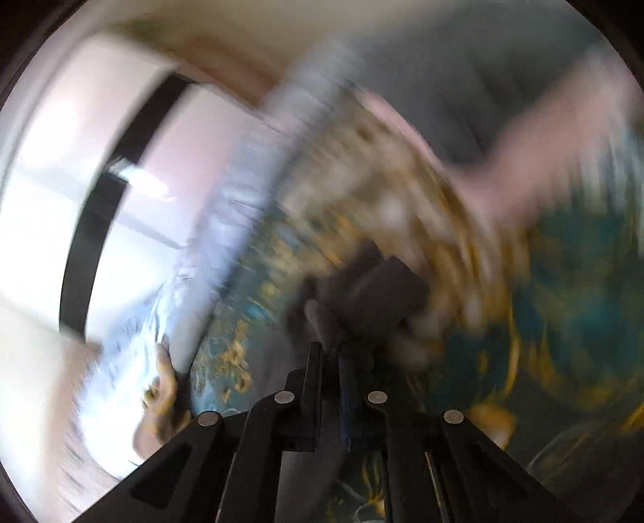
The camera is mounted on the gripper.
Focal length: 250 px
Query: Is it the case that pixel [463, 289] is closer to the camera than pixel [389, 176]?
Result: Yes
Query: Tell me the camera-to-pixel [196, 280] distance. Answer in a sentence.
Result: The range from the camera to pixel [196, 280] is 46.6 cm.
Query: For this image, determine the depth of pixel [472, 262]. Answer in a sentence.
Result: Seen from the camera, pixel [472, 262] lies at a depth of 14.5 cm.
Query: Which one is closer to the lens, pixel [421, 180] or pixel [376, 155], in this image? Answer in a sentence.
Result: Of pixel [421, 180] and pixel [376, 155], nearest the camera position is pixel [421, 180].
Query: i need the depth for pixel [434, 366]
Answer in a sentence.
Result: Pixel [434, 366] has a depth from the camera of 13.9 cm.
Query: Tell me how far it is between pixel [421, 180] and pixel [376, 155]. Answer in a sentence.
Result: The distance separating pixel [421, 180] and pixel [376, 155] is roughly 9.6 cm.
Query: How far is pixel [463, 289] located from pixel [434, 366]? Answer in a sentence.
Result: The 3D distance between pixel [463, 289] and pixel [434, 366] comes to 5.3 cm.
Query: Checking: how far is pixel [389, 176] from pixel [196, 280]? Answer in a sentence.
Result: The direct distance between pixel [389, 176] and pixel [196, 280] works out to 41.8 cm.
